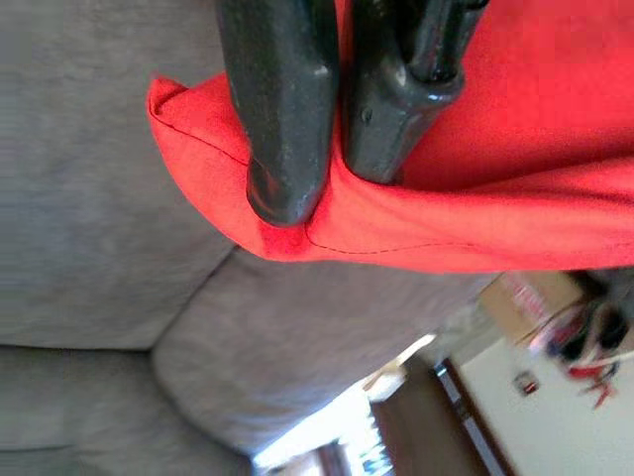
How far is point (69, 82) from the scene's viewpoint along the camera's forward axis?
11.99 inches

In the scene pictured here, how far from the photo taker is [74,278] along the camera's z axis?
442 millimetres

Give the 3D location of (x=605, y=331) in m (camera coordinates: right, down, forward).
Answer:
(0.663, 0.225, 0.907)

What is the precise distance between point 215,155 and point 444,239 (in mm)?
55

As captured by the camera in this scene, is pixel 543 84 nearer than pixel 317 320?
Yes

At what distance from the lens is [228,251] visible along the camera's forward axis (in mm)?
495

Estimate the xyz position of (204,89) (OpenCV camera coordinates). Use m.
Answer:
(-0.028, -0.035, 0.095)

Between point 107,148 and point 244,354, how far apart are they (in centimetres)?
30.4

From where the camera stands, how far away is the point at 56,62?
11.61 inches

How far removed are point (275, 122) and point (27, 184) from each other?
1.258 feet

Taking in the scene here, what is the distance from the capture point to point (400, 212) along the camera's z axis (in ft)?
0.24

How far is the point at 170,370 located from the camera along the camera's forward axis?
0.59 m

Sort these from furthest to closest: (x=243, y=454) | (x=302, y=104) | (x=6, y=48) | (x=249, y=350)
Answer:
(x=243, y=454) → (x=249, y=350) → (x=6, y=48) → (x=302, y=104)

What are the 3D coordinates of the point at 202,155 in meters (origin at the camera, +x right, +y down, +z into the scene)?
(-0.028, -0.019, 0.093)

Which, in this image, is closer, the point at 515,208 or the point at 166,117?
the point at 515,208

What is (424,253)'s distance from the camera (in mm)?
87

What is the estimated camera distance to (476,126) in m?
0.10

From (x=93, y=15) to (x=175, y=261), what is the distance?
26.7 centimetres

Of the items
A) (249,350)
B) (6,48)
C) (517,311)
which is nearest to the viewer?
(6,48)

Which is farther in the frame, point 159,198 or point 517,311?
point 517,311

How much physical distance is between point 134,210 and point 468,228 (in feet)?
1.29

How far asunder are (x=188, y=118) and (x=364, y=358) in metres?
0.47

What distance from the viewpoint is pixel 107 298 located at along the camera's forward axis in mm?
486
